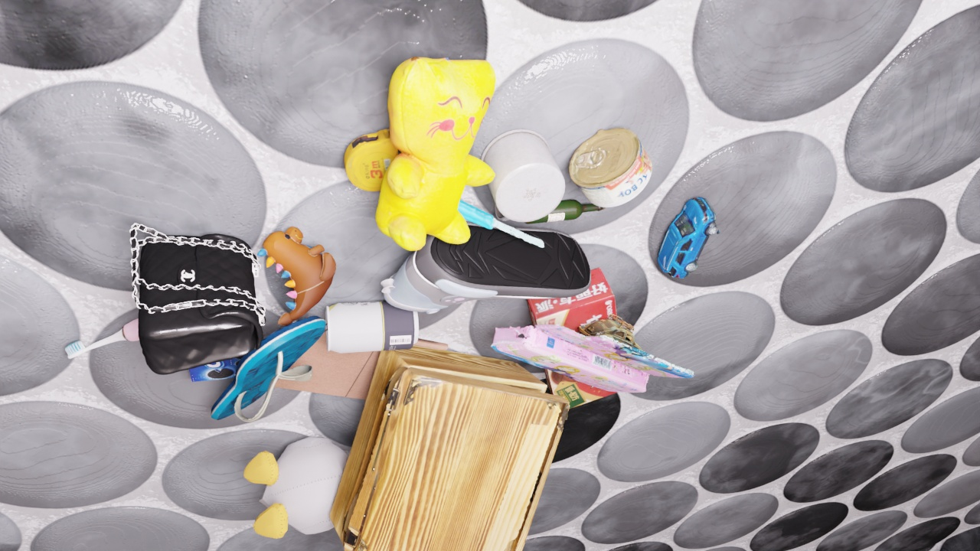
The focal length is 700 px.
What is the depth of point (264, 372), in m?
0.85
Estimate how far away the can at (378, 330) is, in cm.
90.6
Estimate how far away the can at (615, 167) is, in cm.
79.7
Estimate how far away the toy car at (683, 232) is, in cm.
93.1
